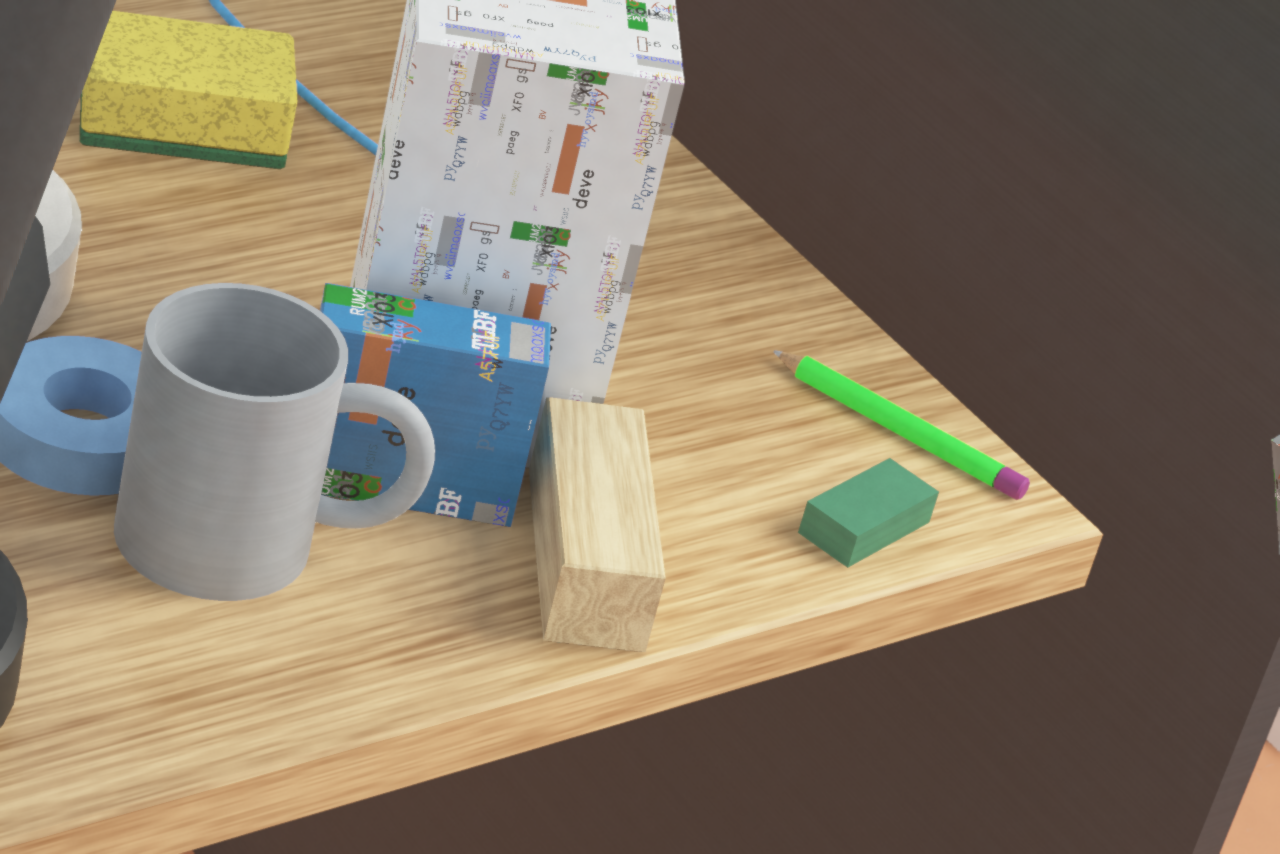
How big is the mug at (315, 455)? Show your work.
Physical span: about 10.6 cm
Opposite edges: (130, 426), (430, 474)
Span in the image = sqrt((430 - 130)^2 + (474 - 426)^2) = 304 px
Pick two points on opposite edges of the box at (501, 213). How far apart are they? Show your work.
Physical span: about 10.4 cm
Opposite edges: (370, 188), (643, 242)
Span in the image = sqrt((643 - 370)^2 + (242 - 188)^2) = 278 px
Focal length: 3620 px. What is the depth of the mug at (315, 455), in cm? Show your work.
Depth = focal length * physical span / span in the image = 3620 * 10.6 / 304 = 126.2 cm
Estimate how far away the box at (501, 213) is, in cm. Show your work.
Depth = focal length * physical span / span in the image = 3620 * 10.4 / 278 = 135.4 cm
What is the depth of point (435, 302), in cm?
130.9
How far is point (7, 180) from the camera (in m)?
1.047
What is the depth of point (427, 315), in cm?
130.1
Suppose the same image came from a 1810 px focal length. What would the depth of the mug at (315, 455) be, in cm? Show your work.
Depth = focal length * physical span / span in the image = 1810 * 10.6 / 304 = 63.1 cm
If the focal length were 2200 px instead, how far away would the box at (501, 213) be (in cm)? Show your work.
Depth = focal length * physical span / span in the image = 2200 * 10.4 / 278 = 82.3 cm
